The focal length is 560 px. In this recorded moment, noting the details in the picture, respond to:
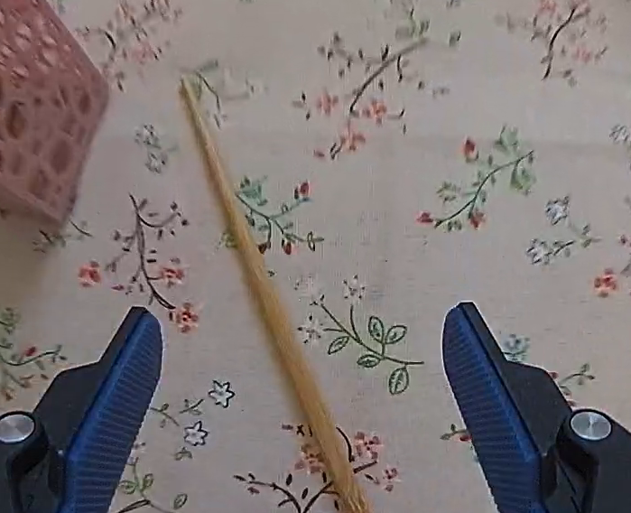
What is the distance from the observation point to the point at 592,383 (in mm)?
187

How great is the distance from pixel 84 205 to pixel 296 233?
9.3cm

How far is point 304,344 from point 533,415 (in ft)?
0.409

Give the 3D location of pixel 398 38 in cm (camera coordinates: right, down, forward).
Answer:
(3.6, -9.3, 22.5)

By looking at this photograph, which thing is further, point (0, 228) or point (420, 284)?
point (0, 228)

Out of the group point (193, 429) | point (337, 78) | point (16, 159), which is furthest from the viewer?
point (337, 78)

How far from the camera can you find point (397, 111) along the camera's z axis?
0.716 ft

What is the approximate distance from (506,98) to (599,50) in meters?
0.057

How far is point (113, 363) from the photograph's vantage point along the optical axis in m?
0.096

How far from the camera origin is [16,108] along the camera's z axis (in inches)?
6.68

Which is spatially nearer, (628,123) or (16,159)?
(16,159)

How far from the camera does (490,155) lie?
0.210m

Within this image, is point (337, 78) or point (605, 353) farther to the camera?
point (337, 78)

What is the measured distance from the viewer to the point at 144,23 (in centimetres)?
23.9

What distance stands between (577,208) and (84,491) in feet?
0.640

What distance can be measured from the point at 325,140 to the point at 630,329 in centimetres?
14.3

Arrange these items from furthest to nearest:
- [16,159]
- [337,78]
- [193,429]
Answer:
1. [337,78]
2. [193,429]
3. [16,159]

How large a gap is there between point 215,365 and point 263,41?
13.8cm

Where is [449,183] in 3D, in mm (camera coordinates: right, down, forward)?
(52, -27, 209)

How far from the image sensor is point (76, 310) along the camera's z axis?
21.3cm

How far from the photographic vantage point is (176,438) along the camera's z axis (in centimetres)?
19.8

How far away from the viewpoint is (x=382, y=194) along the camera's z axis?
0.692 feet

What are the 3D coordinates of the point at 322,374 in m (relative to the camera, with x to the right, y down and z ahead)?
(0.003, 0.043, 0.198)
